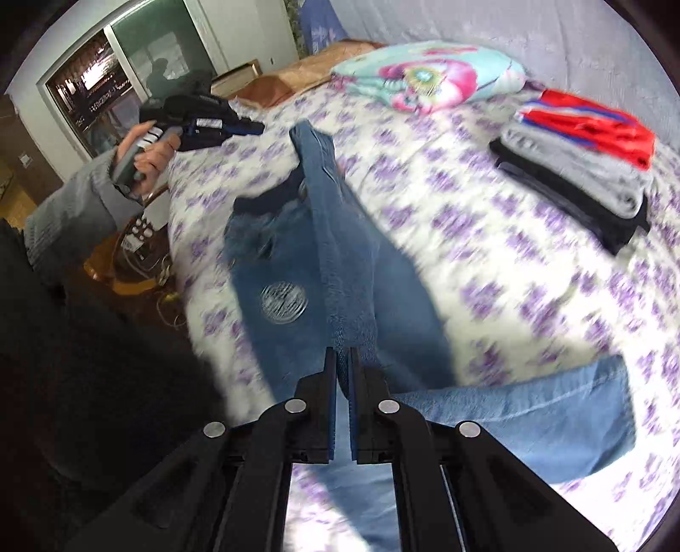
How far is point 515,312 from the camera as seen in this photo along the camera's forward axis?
22.9cm

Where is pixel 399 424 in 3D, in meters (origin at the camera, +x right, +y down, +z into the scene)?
(0.017, 0.039, 0.068)

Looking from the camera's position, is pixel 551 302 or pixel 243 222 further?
pixel 243 222

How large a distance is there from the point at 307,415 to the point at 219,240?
37.5 cm

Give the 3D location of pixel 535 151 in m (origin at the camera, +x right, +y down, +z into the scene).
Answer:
(0.286, -0.203, 0.265)

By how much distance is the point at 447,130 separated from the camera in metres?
0.417

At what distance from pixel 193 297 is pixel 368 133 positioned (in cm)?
41.8

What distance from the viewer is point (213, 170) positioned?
51.0cm

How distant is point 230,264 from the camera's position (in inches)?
12.60

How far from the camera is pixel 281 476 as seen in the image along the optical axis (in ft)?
0.163

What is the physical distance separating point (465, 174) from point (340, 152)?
220 millimetres

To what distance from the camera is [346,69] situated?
1.867ft

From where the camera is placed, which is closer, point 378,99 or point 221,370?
point 221,370

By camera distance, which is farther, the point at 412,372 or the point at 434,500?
the point at 412,372

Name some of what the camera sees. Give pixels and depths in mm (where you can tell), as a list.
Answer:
- pant leg [552, 424]
- folded pink-and-teal blanket [429, 76]: 390 mm
- jeans [340, 263]
- bed [488, 271]: 258 mm

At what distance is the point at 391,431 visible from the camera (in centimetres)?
7.0

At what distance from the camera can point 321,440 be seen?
6.8 centimetres

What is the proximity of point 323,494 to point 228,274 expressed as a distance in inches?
11.67
